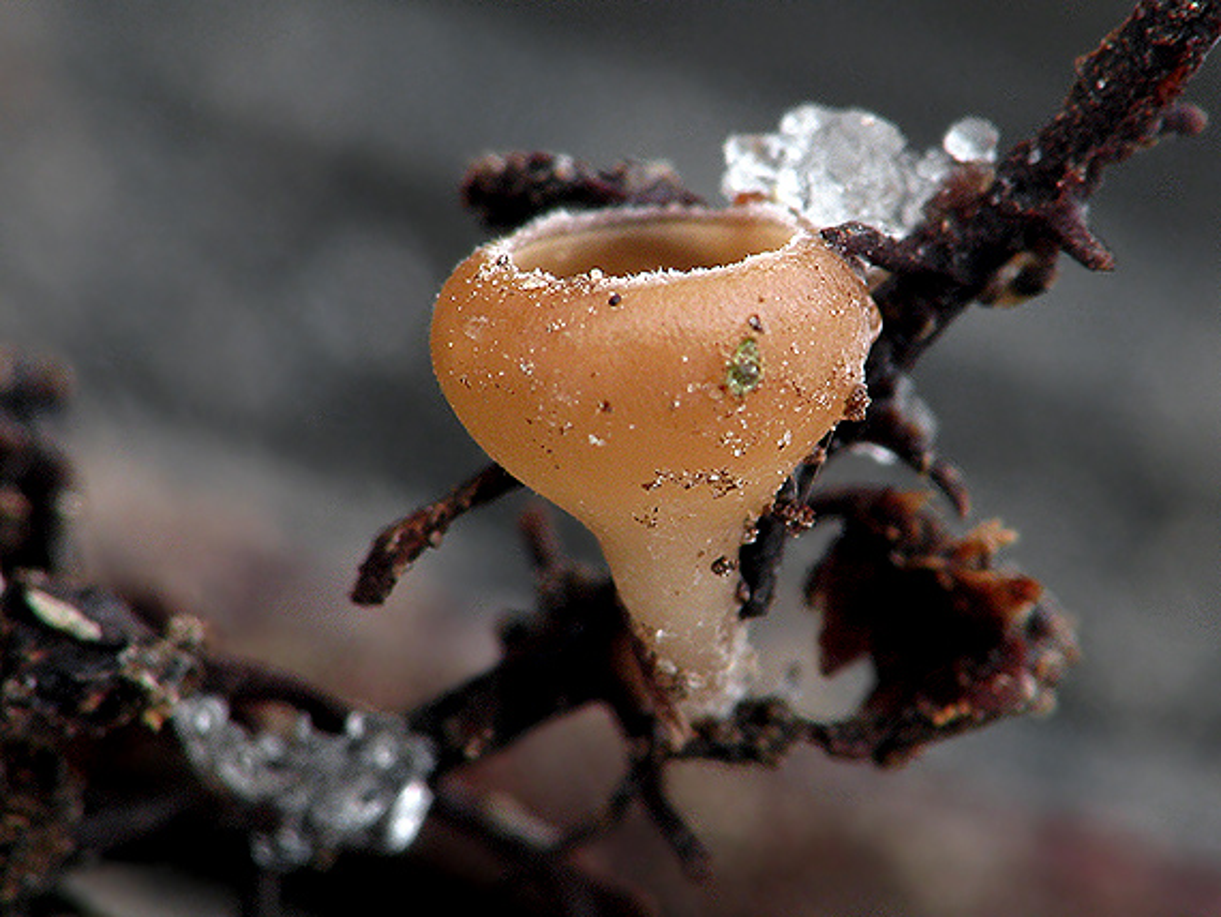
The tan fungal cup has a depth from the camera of 39 mm.
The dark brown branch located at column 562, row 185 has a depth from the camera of 50 mm.
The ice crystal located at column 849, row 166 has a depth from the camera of 48 mm.
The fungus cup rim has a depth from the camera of 47 mm.
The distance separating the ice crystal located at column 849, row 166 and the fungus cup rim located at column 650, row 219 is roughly 5 mm.
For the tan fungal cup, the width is 11 mm.
